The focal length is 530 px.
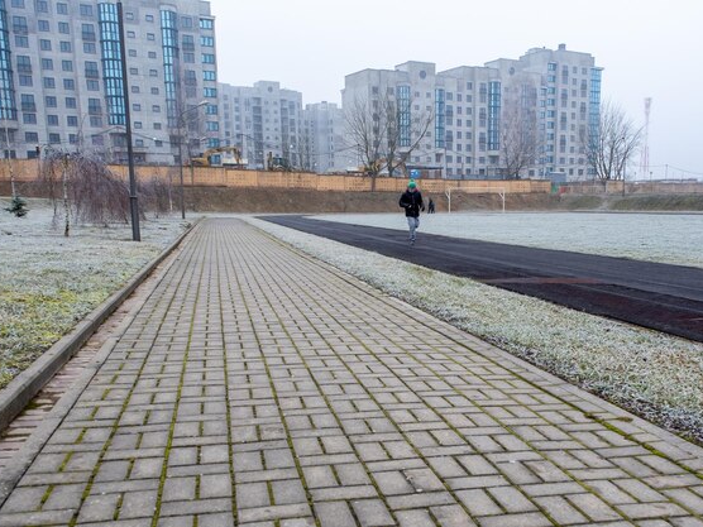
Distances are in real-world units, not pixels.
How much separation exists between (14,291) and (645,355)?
786 cm

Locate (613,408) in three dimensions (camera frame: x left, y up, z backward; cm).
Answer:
(-192, -107, -388)

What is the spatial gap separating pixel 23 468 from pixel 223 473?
3.66ft

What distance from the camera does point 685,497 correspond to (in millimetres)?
2724

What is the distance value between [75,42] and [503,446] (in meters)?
91.8

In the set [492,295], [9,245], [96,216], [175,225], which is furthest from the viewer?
[175,225]

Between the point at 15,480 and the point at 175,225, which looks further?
the point at 175,225

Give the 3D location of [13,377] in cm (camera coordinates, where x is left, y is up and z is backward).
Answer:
(258, -87, -409)

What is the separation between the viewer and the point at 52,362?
180 inches

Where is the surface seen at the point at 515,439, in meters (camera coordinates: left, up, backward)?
(-1.05, -1.12, -3.39)

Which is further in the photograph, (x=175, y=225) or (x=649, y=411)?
(x=175, y=225)

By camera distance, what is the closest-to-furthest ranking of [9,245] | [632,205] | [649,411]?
[649,411]
[9,245]
[632,205]

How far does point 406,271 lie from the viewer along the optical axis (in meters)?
11.1

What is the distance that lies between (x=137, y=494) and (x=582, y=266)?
1145cm

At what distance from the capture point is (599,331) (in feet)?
19.8

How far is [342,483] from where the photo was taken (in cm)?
284

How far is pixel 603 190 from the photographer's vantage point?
224 ft

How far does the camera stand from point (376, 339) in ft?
19.3

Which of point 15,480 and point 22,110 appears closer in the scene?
point 15,480

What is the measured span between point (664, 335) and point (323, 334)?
386 centimetres

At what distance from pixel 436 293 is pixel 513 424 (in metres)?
4.81

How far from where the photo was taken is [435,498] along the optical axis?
8.84ft

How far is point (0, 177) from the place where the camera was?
4988cm
